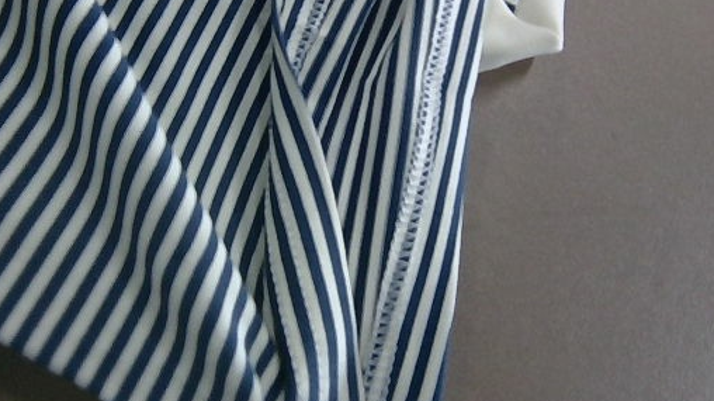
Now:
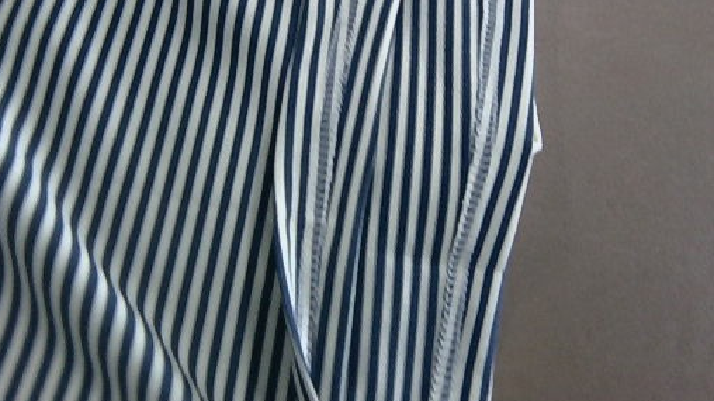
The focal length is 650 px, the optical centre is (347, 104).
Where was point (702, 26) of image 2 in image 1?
out of view
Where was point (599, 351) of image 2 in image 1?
[576, 266]
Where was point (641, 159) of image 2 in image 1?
[650, 107]
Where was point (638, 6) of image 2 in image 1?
out of view
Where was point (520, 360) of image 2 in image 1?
[499, 251]
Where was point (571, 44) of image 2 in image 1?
out of view
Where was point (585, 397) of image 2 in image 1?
[553, 304]
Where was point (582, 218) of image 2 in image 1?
[585, 141]
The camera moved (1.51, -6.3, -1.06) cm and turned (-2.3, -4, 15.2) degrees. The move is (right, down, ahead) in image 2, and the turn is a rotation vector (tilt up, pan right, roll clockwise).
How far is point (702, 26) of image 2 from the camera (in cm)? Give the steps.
Same point in image 1: out of view, so can't triangulate
Depth by eye: about 27.9 cm
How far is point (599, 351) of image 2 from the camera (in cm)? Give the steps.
Same point in image 1: (576, 266)
Lens distortion: small
Without the rotation = (576, 266) rotated by (2.3, 4, -15.2) degrees = (658, 170)
Shift in y = 170 - 351 = -181 px
Pixels from centre = 170 - 104 = 66 px
Depth = (focal length * move down - pixels from centre * move ahead) / shift = (650 * (-6.3) - 66 * (-1.06)) / (-181) = (-4095 - (-69.96)) / (-181) = -4025.04 / (-181) = 22.2 cm
